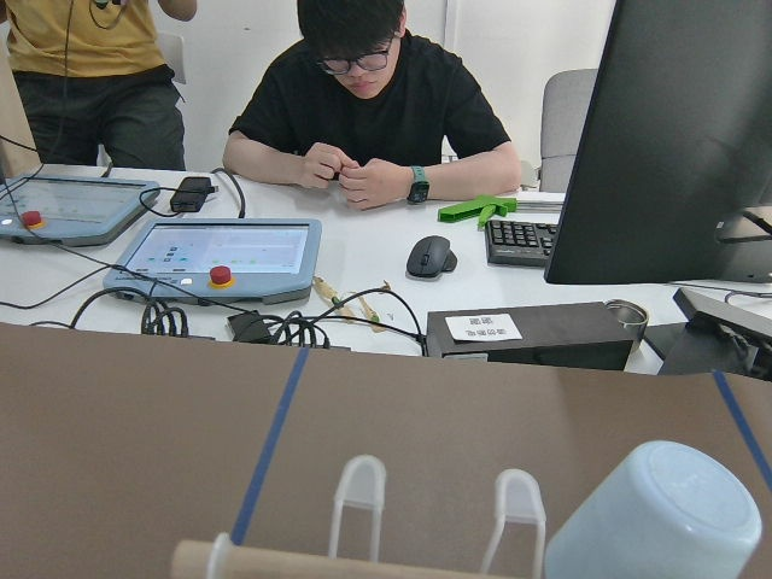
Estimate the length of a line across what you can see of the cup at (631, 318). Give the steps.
Physical size ≈ 5.7 cm
Endpoints: (620, 299), (642, 338)
Size in the image = √((642 − 620)² + (338 − 299)²) = 45 px
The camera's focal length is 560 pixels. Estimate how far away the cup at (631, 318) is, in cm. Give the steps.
Depth = focal length × physical size ÷ size in the image = 560 × 5.7 ÷ 45 = 70.9 cm
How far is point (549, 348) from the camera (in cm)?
62.9
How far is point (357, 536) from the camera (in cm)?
38.9
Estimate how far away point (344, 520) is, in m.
0.398
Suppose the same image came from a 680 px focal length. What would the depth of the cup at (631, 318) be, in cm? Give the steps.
Depth = focal length × physical size ÷ size in the image = 680 × 5.7 ÷ 45 = 86.1 cm
